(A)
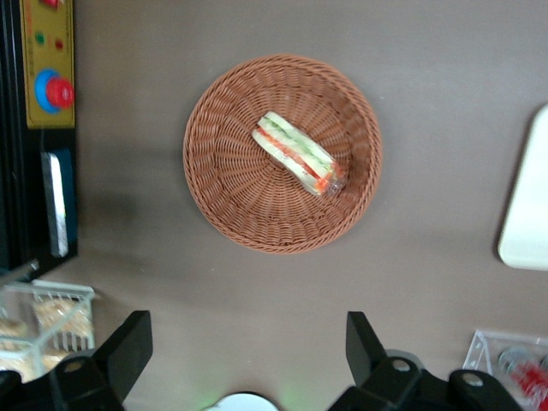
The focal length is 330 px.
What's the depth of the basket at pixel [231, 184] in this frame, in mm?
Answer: 551 mm
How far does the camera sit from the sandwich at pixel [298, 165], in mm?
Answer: 439 mm
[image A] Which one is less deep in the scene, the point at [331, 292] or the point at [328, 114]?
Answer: The point at [328, 114]
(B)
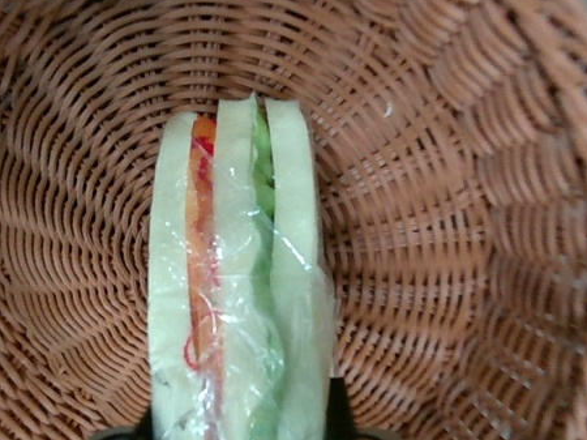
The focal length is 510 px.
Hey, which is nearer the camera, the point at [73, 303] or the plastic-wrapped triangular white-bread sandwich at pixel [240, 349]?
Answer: The plastic-wrapped triangular white-bread sandwich at pixel [240, 349]
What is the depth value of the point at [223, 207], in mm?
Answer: 149 mm
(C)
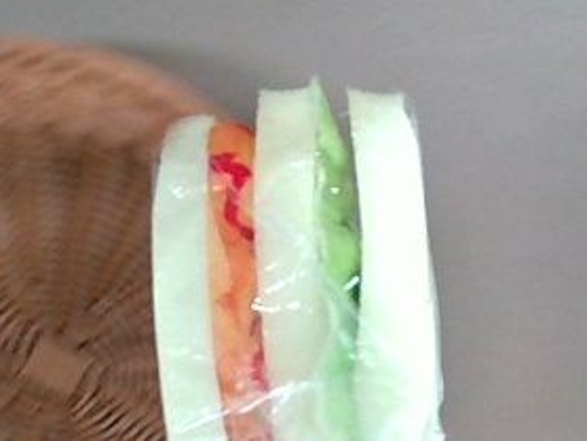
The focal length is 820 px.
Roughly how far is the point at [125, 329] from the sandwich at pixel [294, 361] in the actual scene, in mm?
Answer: 268 mm
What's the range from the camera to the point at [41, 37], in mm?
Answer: 378 mm
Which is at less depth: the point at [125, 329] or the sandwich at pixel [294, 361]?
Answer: The sandwich at pixel [294, 361]
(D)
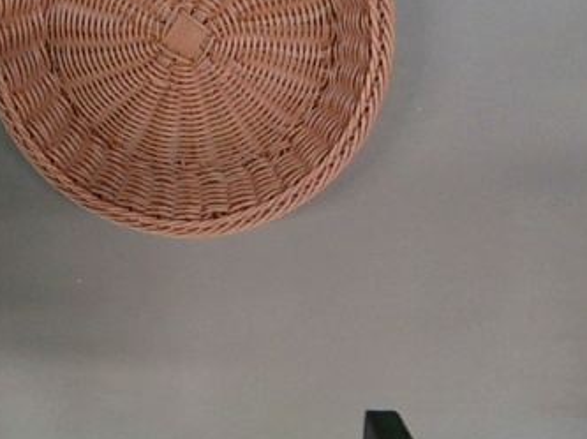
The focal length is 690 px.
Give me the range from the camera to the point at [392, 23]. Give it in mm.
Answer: 466 mm
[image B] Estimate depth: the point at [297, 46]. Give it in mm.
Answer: 183 mm
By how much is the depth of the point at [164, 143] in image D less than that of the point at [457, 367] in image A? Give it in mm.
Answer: 96 mm
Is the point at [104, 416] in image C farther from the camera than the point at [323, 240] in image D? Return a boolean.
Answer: False
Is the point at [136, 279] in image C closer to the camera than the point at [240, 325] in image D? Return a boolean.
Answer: True
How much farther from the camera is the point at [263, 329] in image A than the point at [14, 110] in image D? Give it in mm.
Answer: 158 mm
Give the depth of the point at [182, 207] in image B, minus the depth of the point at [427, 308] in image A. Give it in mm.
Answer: -455 mm
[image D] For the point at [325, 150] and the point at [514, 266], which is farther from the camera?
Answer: The point at [514, 266]
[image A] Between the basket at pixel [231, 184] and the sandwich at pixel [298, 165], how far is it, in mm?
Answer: 153 mm
